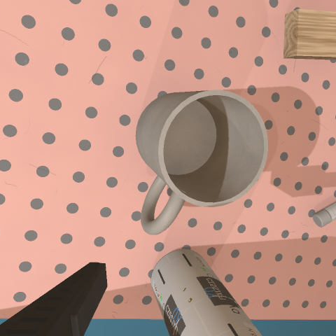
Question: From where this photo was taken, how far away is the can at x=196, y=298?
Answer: About 0.227 metres.

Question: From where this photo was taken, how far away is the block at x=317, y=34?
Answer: About 0.274 metres.

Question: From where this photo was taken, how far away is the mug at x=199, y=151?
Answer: About 0.287 metres.

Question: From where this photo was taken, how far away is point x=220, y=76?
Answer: About 0.282 metres.

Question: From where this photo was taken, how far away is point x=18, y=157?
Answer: About 0.259 metres.

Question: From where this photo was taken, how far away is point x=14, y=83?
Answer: About 0.249 metres.

